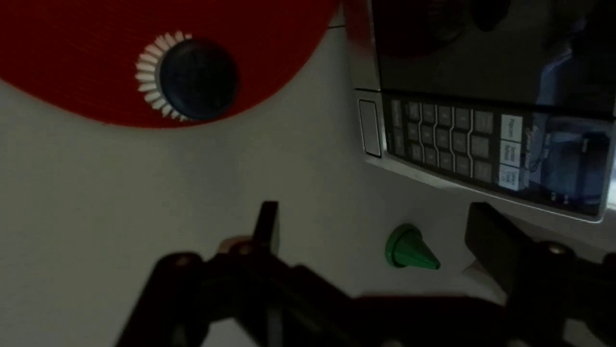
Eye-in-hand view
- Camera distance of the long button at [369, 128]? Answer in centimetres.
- Maybe 39.0cm.
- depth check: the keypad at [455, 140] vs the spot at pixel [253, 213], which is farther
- Probably the spot at pixel [253, 213].
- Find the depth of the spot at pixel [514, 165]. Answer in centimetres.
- Somewhere near 26.5cm.
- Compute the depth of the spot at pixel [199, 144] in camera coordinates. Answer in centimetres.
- Its depth is about 34.0cm.
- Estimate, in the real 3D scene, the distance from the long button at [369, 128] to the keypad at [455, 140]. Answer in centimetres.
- It's about 10.9cm.
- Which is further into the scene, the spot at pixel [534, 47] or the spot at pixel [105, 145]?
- The spot at pixel [105, 145] is farther.
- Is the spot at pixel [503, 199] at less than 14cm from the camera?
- no
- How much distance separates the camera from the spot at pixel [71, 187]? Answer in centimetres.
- About 29.4cm from the camera.
